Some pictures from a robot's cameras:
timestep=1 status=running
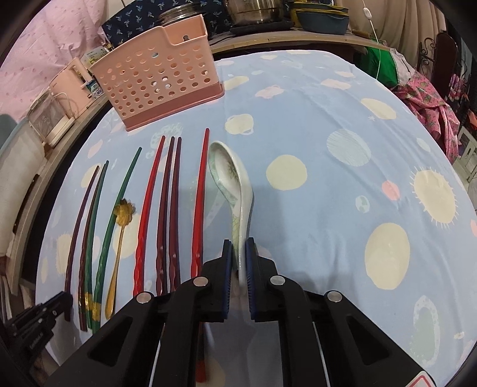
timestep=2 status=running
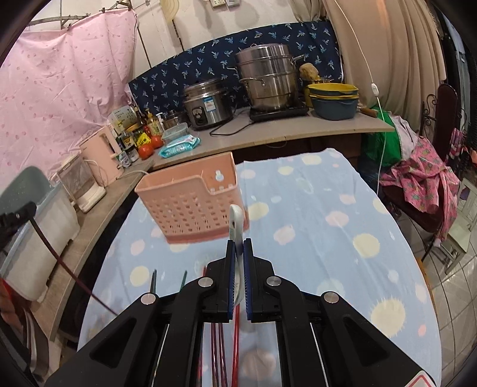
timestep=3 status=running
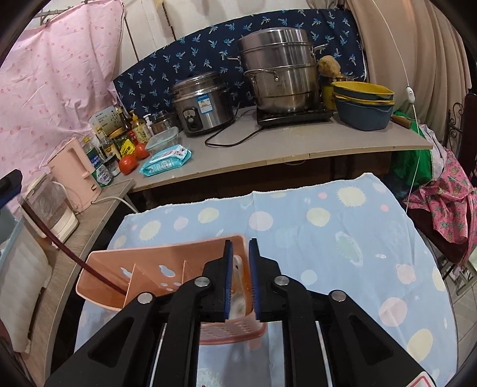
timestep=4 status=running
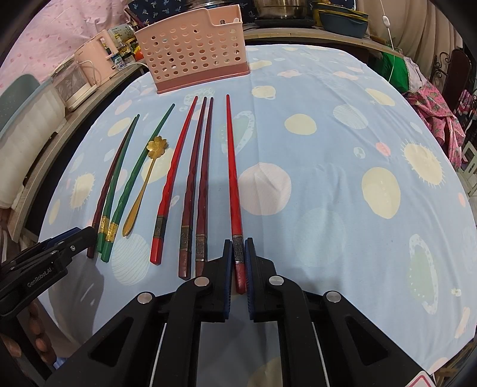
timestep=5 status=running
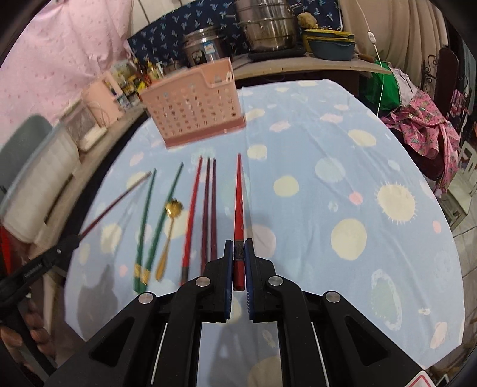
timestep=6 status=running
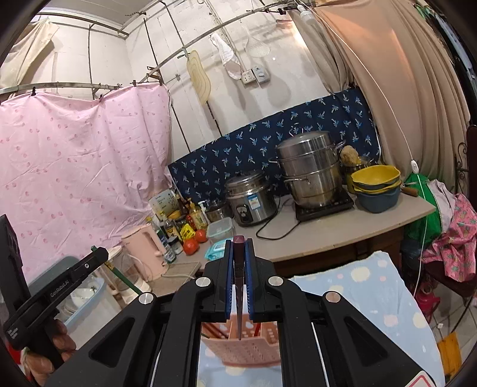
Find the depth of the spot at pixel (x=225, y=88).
1.132 metres.
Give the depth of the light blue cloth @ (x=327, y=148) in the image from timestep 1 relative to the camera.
0.153 metres.
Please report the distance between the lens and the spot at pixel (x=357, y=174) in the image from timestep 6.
0.707 metres.
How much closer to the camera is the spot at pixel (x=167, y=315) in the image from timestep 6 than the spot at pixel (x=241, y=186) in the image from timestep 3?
0.577 metres.
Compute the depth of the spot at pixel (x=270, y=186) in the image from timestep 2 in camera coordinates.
0.456 metres.
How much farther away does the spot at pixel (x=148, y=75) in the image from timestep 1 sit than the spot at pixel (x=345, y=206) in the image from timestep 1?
0.078 metres.
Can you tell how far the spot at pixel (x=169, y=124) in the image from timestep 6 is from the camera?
1.292 metres.
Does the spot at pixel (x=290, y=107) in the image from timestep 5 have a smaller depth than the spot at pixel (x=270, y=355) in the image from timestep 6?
No.
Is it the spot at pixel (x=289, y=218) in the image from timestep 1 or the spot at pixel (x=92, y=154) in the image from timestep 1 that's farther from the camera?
The spot at pixel (x=92, y=154) in the image from timestep 1.
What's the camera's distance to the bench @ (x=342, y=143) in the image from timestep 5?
0.263 metres.
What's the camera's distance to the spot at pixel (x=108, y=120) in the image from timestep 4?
0.298 metres.
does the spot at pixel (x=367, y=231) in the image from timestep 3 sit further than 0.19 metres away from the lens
Yes.
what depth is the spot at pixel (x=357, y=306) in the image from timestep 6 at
0.338 metres.
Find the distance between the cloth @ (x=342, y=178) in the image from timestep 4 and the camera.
0.138 metres.
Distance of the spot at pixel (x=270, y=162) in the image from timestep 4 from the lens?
0.158 metres.
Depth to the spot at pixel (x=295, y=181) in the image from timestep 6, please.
0.790 metres.
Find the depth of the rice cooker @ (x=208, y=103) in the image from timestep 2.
0.845 metres.
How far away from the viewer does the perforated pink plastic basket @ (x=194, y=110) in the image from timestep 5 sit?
0.320 metres.
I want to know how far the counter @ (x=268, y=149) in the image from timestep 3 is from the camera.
0.512 metres.
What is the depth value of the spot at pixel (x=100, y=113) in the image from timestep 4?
0.389 metres.
